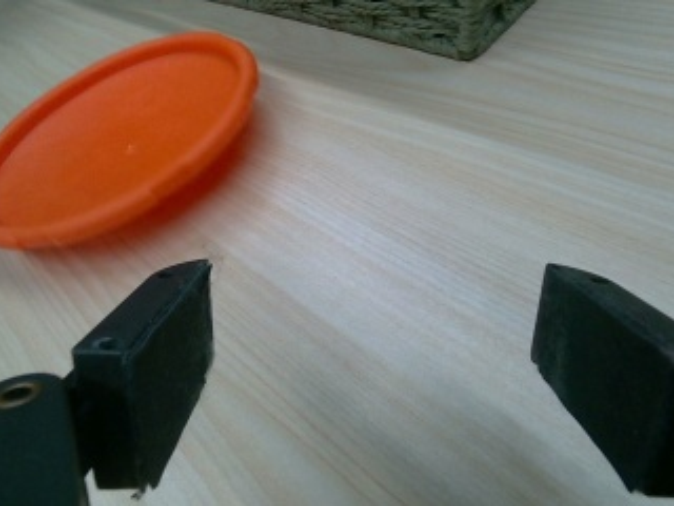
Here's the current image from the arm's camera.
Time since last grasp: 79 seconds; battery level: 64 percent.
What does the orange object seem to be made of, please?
It seems to be made of plastic.

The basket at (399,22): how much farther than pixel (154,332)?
The difference in camera distance, the basket at (399,22) minus pixel (154,332), is 15.9 cm.

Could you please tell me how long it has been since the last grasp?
It has been 79 seconds since the last grasp.

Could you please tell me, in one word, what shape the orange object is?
Round

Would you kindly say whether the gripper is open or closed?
It is open.

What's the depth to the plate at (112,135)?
Measured from the camera, the plate at (112,135) is 23.6 cm away.

